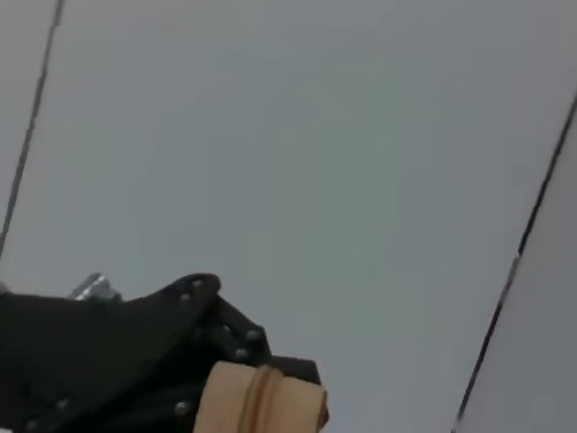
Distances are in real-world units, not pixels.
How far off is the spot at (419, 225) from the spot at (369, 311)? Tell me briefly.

approx 0.081 meters

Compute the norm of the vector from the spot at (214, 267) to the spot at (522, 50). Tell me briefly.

~0.292 meters

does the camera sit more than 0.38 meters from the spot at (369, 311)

yes

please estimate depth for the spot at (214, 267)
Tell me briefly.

About 0.766 meters.

